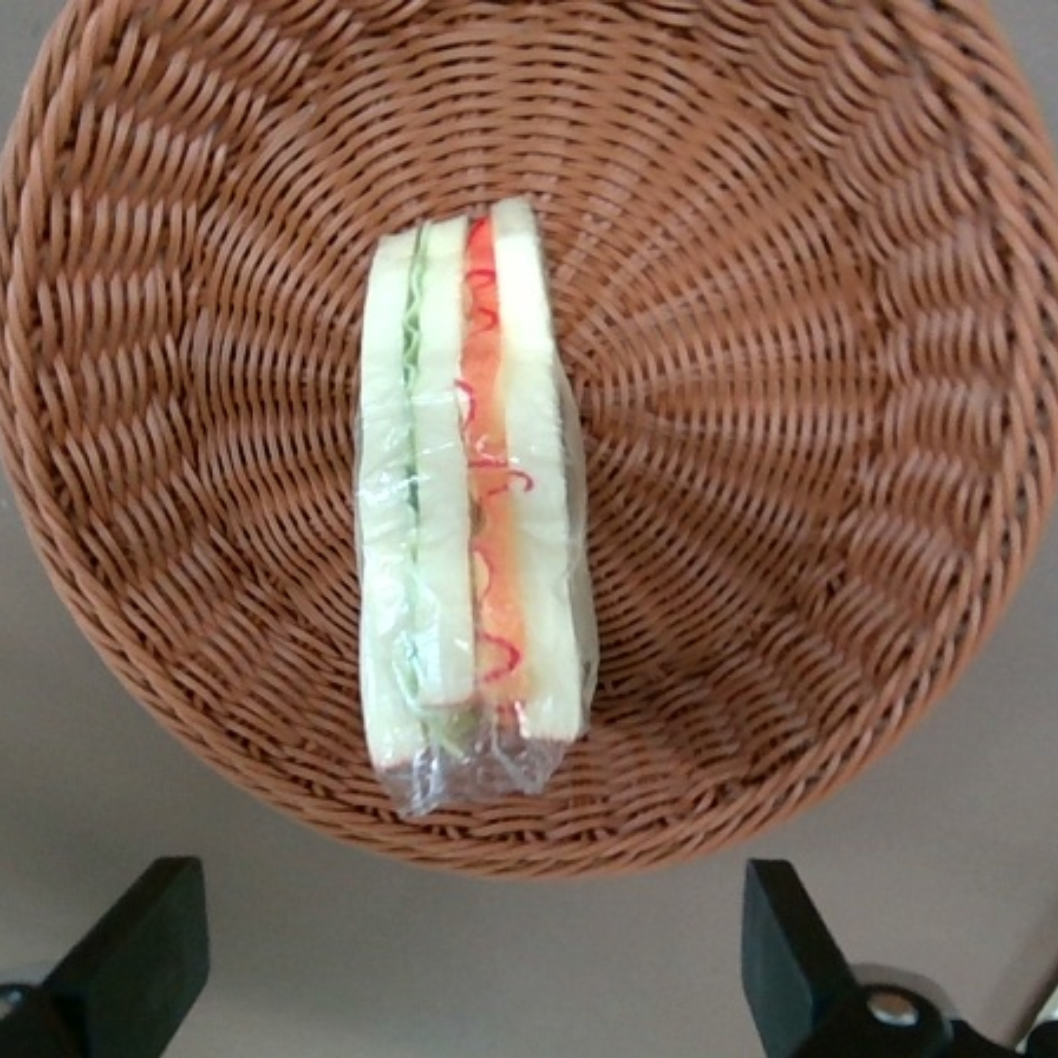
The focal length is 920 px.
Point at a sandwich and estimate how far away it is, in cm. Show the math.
Position in the image: (468, 556)
Opposite edges: (355, 516), (583, 500)
Span in the image = sqrt((583 - 355)^2 + (516 - 500)^2) = 229 px
Actual span: about 5.5 cm
Distance = focal length * actual span / span in the image = 920 * 5.5 / 229 = 22.1 cm
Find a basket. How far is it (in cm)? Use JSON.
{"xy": [851, 473], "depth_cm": 28.3}
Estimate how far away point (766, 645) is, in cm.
29.9
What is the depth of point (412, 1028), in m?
0.386
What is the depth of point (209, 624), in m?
0.299
